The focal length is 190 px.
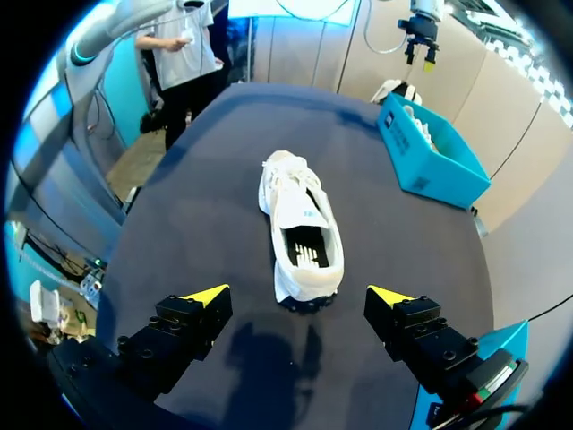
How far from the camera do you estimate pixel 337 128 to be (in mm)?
541

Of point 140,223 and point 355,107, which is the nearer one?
point 140,223

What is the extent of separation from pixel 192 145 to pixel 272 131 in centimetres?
23.2

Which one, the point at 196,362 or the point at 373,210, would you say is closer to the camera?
the point at 196,362

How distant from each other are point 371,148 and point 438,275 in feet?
1.31

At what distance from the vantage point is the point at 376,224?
0.36 m

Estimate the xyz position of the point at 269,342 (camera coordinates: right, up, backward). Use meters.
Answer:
(-0.044, -0.178, -0.231)

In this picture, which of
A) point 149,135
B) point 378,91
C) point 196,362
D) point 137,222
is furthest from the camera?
point 149,135

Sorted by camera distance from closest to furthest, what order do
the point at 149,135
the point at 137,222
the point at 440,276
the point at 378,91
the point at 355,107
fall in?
the point at 137,222 → the point at 440,276 → the point at 355,107 → the point at 378,91 → the point at 149,135

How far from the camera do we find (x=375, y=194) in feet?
1.34

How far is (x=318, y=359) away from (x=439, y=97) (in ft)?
7.89

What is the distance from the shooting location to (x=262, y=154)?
43.1cm

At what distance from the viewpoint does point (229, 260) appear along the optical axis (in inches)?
11.43

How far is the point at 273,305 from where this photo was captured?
26.3 centimetres

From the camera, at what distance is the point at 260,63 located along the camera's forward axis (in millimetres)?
1414

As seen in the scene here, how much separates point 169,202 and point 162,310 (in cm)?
34.8

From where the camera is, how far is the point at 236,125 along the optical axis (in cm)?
49.2

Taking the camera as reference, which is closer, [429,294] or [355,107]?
[429,294]

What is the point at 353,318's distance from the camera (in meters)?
0.26

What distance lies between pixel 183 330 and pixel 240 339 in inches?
8.42

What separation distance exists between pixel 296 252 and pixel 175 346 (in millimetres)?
229

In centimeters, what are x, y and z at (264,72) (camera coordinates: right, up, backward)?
(-36.3, 155.5, -150.6)

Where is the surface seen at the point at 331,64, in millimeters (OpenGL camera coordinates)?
(317, 1524, -1351)
